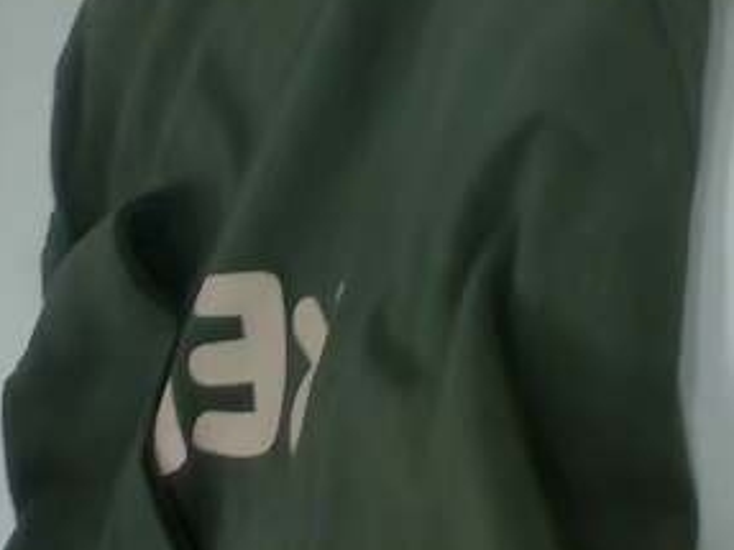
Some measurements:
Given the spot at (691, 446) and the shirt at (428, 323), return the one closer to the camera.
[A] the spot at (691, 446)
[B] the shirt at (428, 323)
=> A
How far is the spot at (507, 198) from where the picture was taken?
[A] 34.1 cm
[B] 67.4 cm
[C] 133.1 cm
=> A
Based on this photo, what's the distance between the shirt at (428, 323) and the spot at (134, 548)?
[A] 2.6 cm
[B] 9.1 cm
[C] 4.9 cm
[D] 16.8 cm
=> D
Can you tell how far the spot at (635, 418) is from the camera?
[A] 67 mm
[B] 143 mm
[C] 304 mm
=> C
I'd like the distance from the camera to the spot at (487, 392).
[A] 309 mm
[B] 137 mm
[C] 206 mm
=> A
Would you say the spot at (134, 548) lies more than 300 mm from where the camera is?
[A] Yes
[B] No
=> A
